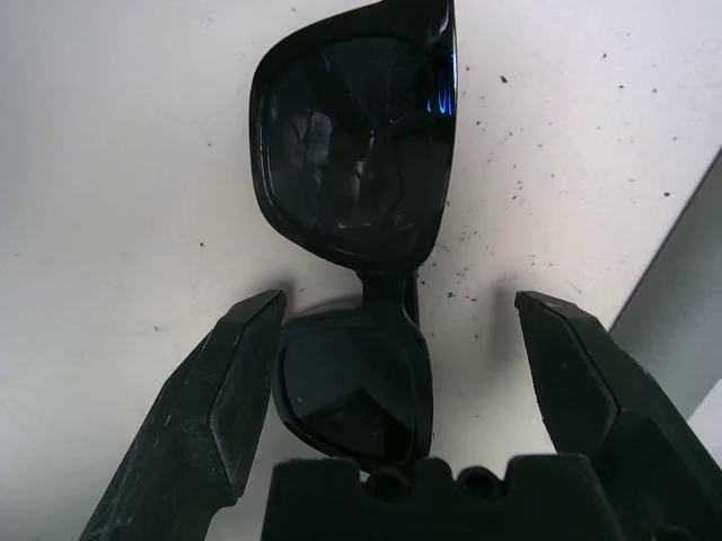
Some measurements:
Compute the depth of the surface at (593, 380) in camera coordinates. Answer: Approx. 8.7 centimeters
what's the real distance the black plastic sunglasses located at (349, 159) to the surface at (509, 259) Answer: Approx. 7.0 centimeters
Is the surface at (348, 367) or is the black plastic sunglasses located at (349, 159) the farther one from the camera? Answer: The surface at (348, 367)
